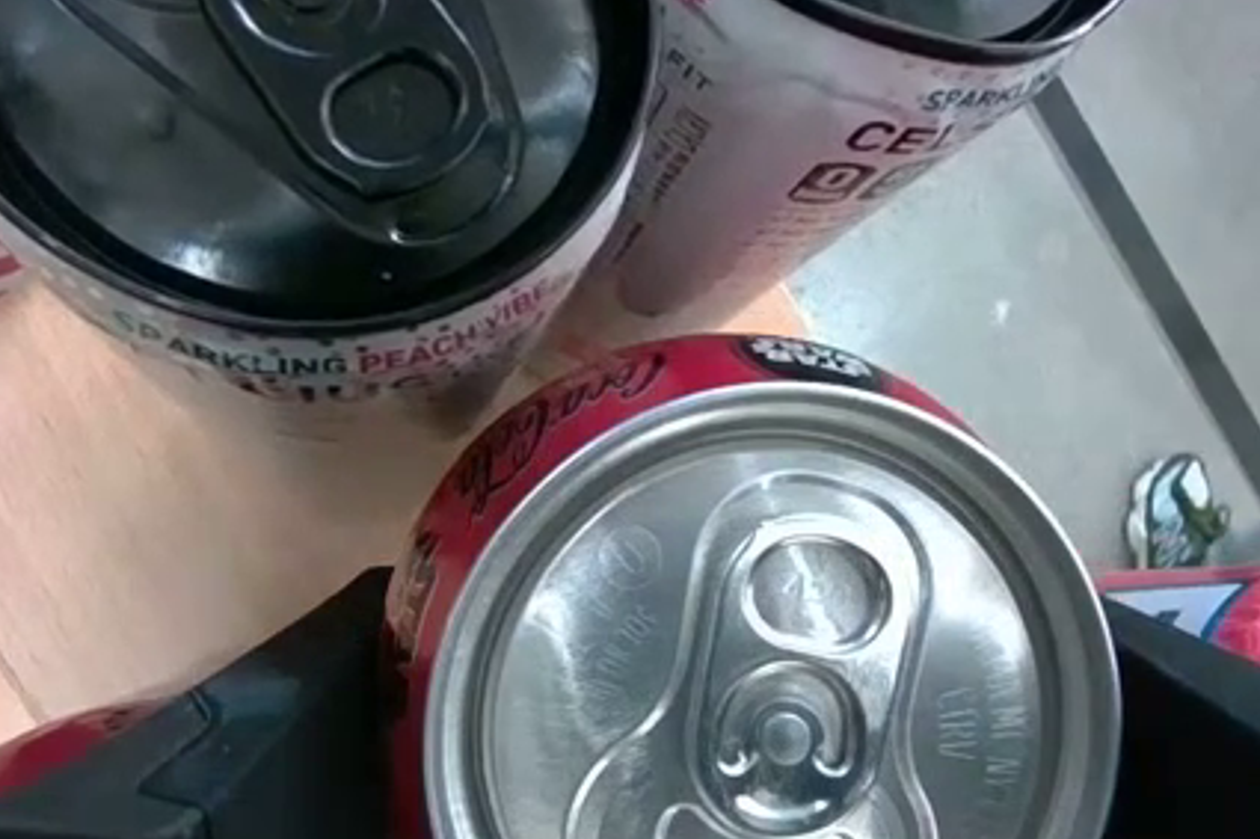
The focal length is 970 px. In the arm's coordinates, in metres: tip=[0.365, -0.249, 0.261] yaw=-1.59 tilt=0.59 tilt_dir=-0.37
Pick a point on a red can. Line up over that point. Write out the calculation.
Red can: at (778, 671)
Going straight down, the gripper lands at: (741, 621)
Error right in the image ≈ -0.008 m (as if seen from straight overhead; perspective puts the point's pixel right of the landing spot)
Error up in the image ≈ -0.004 m
Image right, in the arm's axes = (cos(yaw), sin(yaw)) = (cos(-1.59), sin(-1.59)) = (-0.019, -1.000)
Image up, in the arm's axes = (-sin(yaw), cos(yaw)) = (1.000, -0.019)
Move = error right · image right + error up · image up = -0.008 · (-0.019, -1.000) + (-0.004) · (1.000, -0.019) = (-0.004, 0.008) m
New position = tip + move = (0.365, -0.249) + (-0.004, 0.008) = (0.361, -0.241) m
Distance to move = √((-0.004)² + 0.008²) = 0.009 m
Lined up before the move (within 0.02 m)? 0.009 < 0.02, so yes
